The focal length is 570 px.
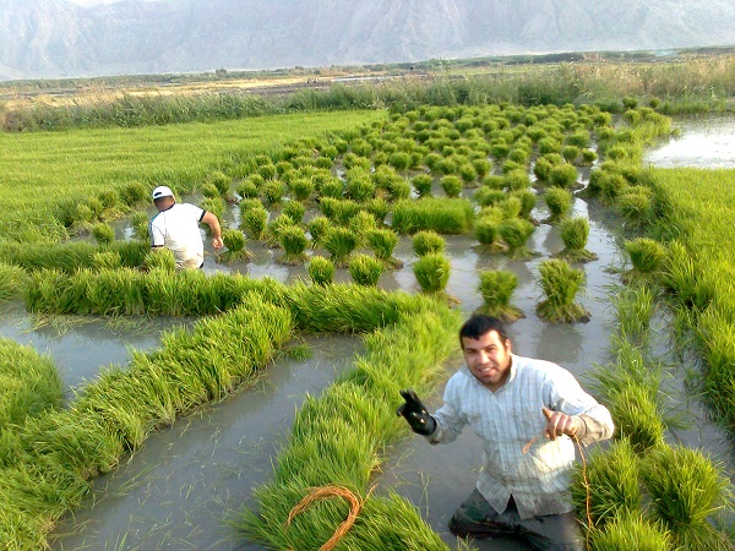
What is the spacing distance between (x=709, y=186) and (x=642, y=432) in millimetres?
4734

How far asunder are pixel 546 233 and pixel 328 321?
3.16 meters

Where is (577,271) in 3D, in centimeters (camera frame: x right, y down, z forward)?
(160, -3, 437)

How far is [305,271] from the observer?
5.89 m

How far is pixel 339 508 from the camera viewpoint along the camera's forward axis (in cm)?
241

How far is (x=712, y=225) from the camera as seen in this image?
514 centimetres

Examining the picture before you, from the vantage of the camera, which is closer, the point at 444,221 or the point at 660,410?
the point at 660,410

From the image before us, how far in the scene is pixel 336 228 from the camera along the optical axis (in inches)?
230

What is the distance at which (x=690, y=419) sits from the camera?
3104 mm

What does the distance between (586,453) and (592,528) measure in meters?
0.67

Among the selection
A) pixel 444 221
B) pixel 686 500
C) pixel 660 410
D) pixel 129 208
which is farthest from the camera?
pixel 129 208

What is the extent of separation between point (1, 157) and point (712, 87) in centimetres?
1854

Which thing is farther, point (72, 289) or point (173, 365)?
point (72, 289)

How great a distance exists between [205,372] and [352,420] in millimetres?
1154

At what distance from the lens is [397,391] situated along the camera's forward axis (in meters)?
3.33

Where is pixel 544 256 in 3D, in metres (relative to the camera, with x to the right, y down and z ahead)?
(1.77, -0.19, 5.73)

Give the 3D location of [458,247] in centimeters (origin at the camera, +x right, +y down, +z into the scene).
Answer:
(99, -30, 618)

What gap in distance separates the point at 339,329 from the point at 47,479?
219 cm

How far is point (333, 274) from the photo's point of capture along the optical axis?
525 cm

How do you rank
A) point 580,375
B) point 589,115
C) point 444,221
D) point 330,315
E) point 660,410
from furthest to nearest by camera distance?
1. point 589,115
2. point 444,221
3. point 330,315
4. point 580,375
5. point 660,410

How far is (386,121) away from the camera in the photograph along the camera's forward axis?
15.5 metres

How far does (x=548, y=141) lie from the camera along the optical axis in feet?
33.7

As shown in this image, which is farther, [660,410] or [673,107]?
[673,107]
